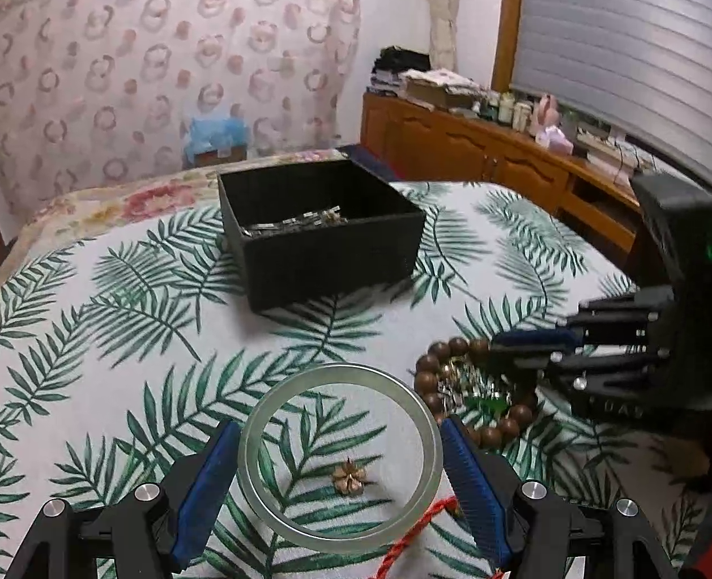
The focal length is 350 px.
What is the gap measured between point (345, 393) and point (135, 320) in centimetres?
15.3

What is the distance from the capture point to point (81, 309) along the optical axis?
0.685 ft

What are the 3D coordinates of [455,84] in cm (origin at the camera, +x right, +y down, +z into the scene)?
(50.9, -106.5, 151.6)

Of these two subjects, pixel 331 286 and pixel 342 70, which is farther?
pixel 342 70

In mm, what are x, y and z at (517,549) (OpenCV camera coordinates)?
(35, 53, 52)

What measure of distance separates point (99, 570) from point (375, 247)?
24.5cm

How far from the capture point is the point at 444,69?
5.731ft

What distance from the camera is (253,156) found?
1993mm

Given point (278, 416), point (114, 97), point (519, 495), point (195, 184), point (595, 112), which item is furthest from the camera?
point (114, 97)

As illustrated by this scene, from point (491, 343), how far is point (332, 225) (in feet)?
0.403

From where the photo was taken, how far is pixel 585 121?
134.0cm

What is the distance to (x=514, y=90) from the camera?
5.385 ft

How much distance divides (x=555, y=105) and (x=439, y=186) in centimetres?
140.6

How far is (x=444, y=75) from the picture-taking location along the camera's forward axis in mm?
1662

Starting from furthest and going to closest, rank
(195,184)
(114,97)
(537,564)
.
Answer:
1. (114,97)
2. (195,184)
3. (537,564)

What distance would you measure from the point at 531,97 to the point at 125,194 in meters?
2.027

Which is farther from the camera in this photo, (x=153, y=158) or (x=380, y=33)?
(x=380, y=33)

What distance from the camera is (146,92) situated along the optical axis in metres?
1.452

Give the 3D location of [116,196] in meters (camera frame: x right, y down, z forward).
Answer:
(-0.870, -0.373, 1.039)

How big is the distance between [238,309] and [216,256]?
7.4 cm

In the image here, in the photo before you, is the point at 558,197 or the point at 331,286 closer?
the point at 331,286

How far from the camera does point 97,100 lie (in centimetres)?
129.8

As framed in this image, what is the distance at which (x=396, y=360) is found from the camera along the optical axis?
0.203m
